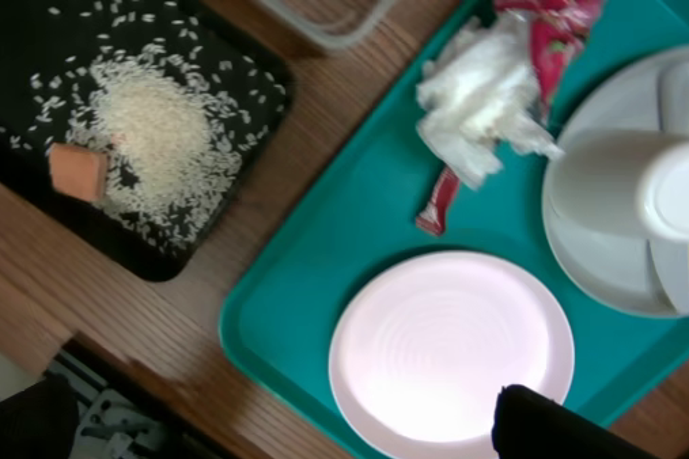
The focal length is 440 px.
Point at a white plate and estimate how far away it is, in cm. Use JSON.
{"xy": [453, 327], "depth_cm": 35.5}
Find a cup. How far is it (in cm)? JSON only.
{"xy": [633, 178], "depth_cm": 24.8}
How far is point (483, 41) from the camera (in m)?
0.26
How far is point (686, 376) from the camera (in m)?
0.35
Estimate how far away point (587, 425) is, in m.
0.07
